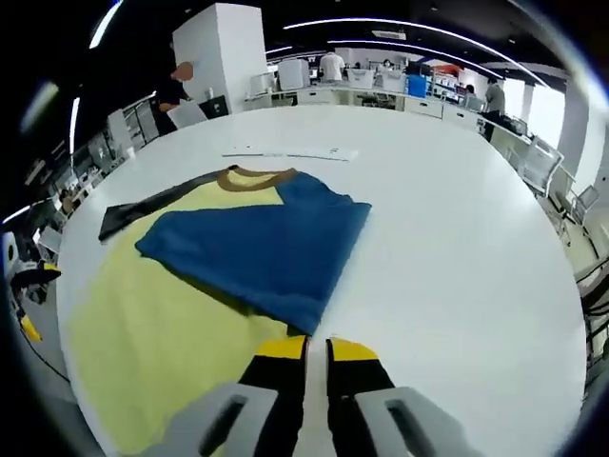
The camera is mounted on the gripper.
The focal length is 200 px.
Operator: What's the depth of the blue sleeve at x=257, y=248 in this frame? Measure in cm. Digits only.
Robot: 18.7
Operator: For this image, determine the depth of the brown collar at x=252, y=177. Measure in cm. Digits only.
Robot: 29.1
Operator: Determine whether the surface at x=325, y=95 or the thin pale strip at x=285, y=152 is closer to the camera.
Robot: thin pale strip at x=285, y=152
